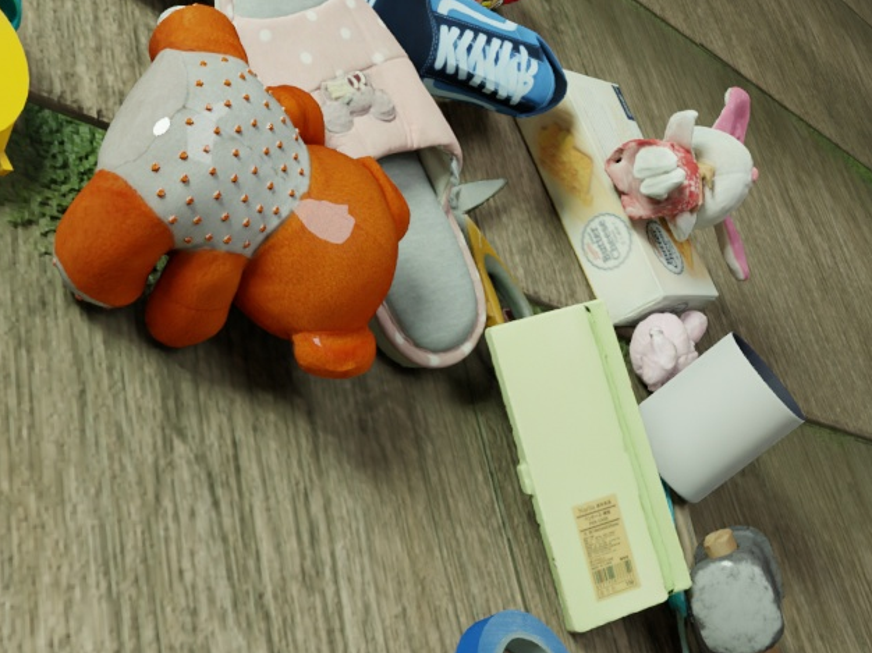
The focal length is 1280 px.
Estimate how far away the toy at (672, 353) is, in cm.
98.2
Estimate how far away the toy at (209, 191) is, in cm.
63.1
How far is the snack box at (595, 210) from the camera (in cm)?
103.4
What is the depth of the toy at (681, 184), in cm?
99.4
